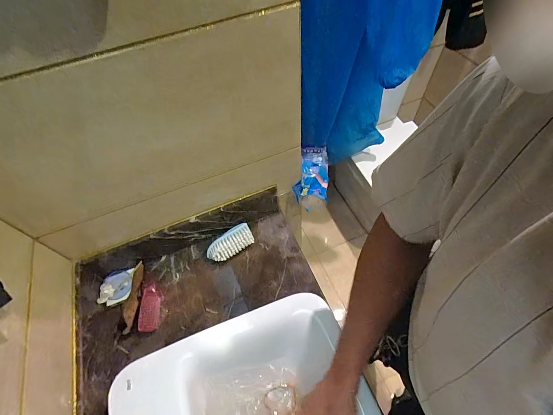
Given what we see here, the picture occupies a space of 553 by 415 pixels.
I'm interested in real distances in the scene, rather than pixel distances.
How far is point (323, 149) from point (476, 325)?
78.9 cm

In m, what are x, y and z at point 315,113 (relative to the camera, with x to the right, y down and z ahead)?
(0.128, -0.305, 0.950)

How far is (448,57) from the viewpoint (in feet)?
5.47

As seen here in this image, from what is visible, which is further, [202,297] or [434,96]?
[434,96]

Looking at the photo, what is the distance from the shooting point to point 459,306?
0.850 ft

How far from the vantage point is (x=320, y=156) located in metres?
0.96

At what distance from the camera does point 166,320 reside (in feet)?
2.35

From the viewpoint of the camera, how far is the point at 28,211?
556 mm

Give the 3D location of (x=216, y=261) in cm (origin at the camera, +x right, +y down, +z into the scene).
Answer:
(-15.5, 13.9, 76.0)

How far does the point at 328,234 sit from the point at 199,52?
3.959ft

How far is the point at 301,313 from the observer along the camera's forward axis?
61.2cm

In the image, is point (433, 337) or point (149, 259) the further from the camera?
point (149, 259)

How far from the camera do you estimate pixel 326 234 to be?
5.099 feet

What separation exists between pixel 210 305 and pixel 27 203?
0.43 metres

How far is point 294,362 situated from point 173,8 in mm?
738

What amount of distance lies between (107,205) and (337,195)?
3.461ft

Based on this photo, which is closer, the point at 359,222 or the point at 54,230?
the point at 54,230

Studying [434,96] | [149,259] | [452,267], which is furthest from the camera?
[434,96]

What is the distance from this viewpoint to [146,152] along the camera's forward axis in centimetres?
57.5

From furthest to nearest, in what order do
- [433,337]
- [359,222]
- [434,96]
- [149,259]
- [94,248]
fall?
[434,96]
[359,222]
[149,259]
[94,248]
[433,337]

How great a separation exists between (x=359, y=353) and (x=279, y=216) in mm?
486

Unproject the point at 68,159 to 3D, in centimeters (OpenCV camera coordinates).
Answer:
(-36.6, -8.4, 51.5)

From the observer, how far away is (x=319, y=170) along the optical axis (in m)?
0.91
